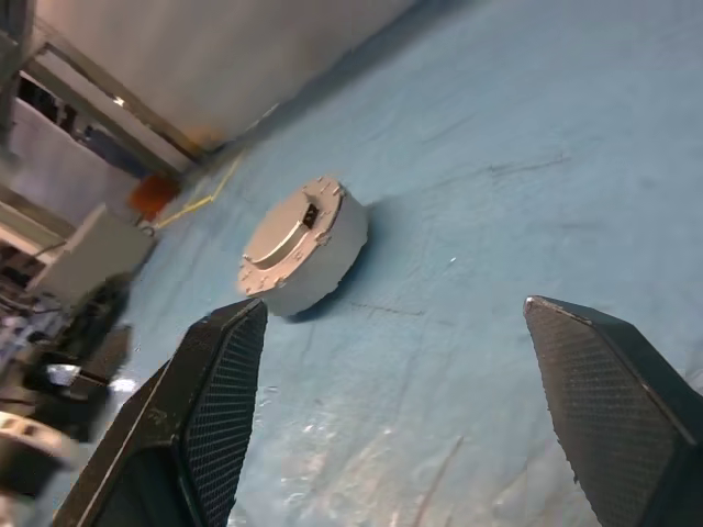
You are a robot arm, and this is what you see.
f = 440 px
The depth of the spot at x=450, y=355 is 7.1 inches.
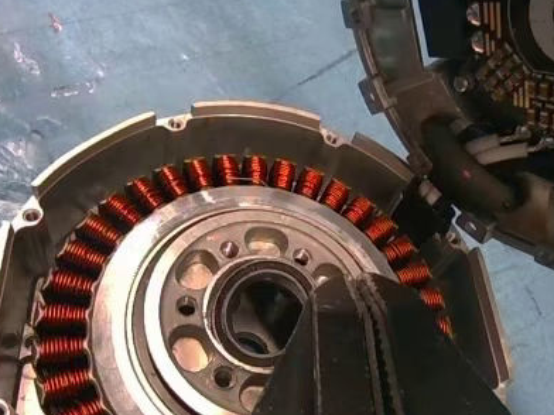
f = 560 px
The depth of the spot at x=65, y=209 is 4.2 inches.
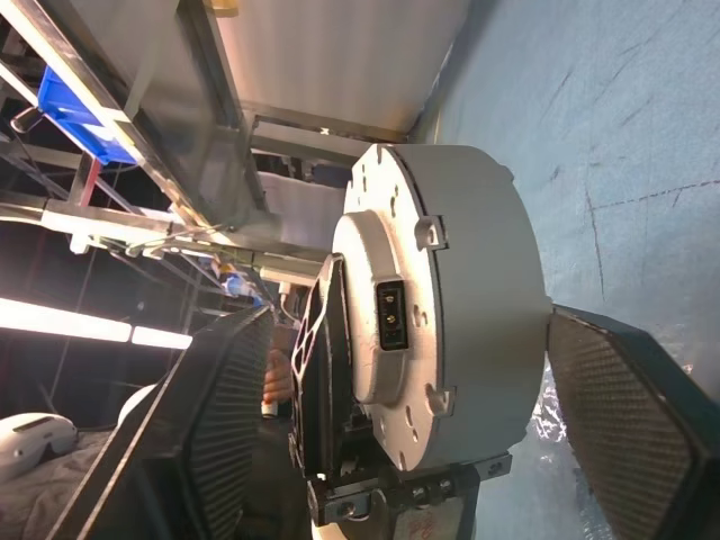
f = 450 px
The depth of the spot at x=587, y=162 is 9.6 inches.
